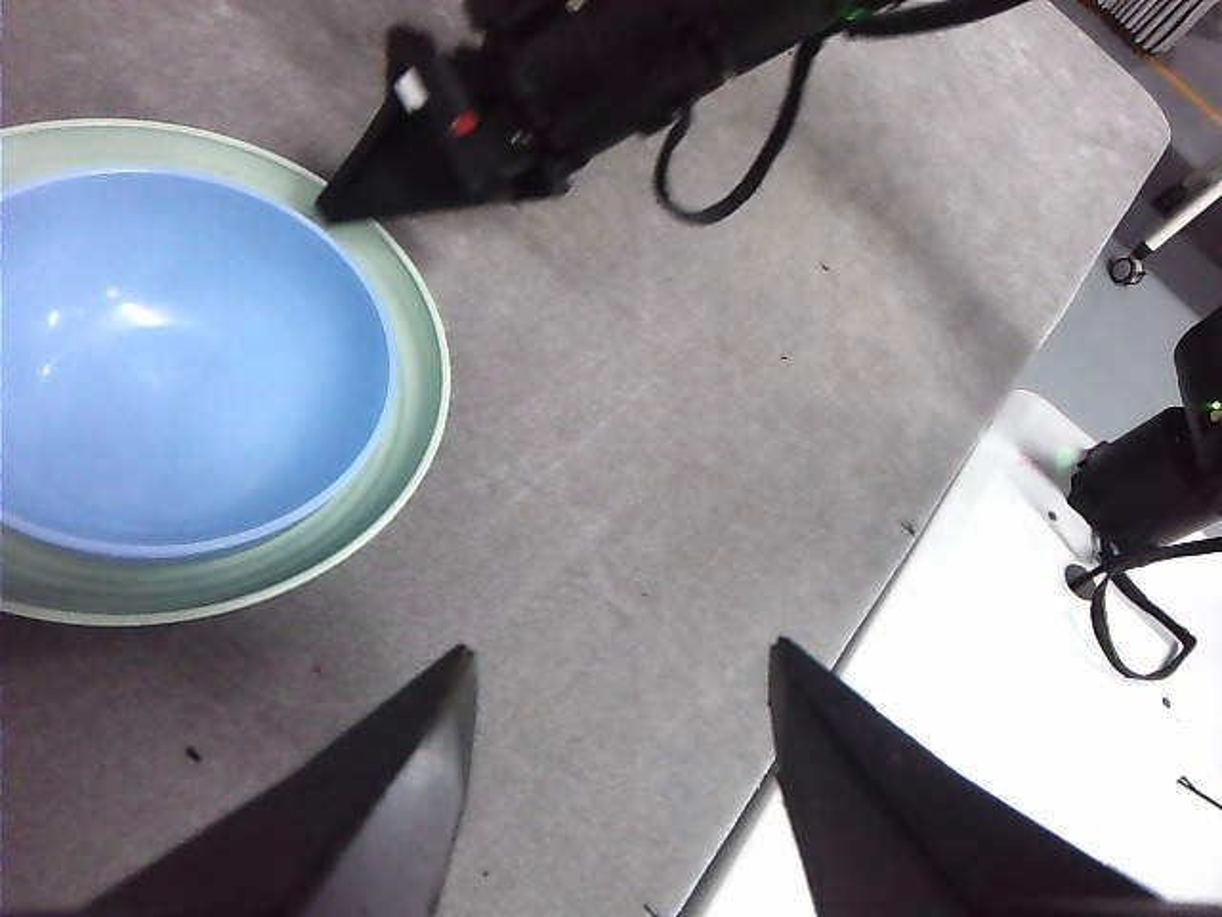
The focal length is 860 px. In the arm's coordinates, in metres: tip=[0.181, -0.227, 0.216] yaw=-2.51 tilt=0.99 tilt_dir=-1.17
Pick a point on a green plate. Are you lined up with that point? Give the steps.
Green plate: pixel (52, 583)
Going straight down, the gripper lands at: (424, 878)
Error right in the image ≈ -0.120 m
Error up in the image ≈ 0.066 m
Image right, in the arm's axes = (cos(yaw), sin(yaw)) = (cos(-2.51), sin(-2.51)) = (-0.807, -0.590)
Image up, in the arm's axes = (-sin(yaw), cos(yaw)) = (0.590, -0.807)
Move = error right × image right + error up × image up = -0.120 × (-0.807, -0.590) + 0.066 × (0.590, -0.807) = (0.136, 0.018) m
New position = tip + move = (0.181, -0.227) + (0.136, 0.018) = (0.317, -0.209) m
Distance to move = √(0.136² + 0.018²) = 0.137 m
Lined up (within 0.02 m)? 0.137 ≥ 0.02, so no
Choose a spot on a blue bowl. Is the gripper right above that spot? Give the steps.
Blue bowl: pixel (201, 358)
Going straight down, the gripper lands at: (424, 878)
Error right in the image ≈ -0.106 m
Error up in the image ≈ 0.164 m
Image right, in the arm's axes = (cos(yaw), sin(yaw)) = (cos(-2.51), sin(-2.51)) = (-0.807, -0.590)
Image up, in the arm's axes = (-sin(yaw), cos(yaw)) = (0.590, -0.807)
Move = error right × image right + error up × image up = -0.106 × (-0.807, -0.590) + 0.164 × (0.590, -0.807) = (0.182, -0.070) m
New position = tip + move = (0.181, -0.227) + (0.182, -0.070) = (0.363, -0.297) m
Distance to move = √(0.182² + (-0.070)²) = 0.195 m
Lined up (within 0.02 m)? 0.195 ≥ 0.02, so no
